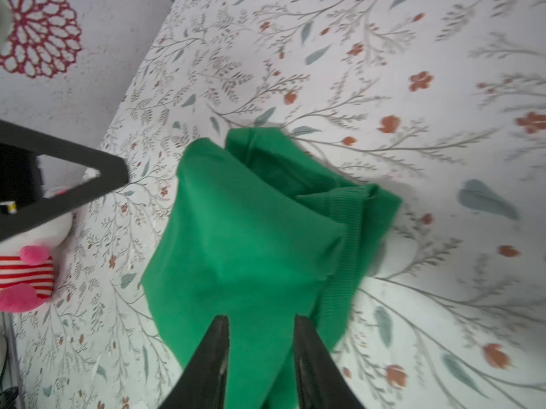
Q1. What depth would a depth sensor at the camera report for pixel (x=82, y=242)?
A1. 14.8 in

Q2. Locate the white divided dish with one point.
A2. No white divided dish visible

Q3. Point to the pink plush.
A3. (x=17, y=276)

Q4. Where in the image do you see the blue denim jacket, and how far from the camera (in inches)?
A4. Not found

Q5. Guess how far pixel (x=221, y=127) is from the lens.
A5. 11.3 in

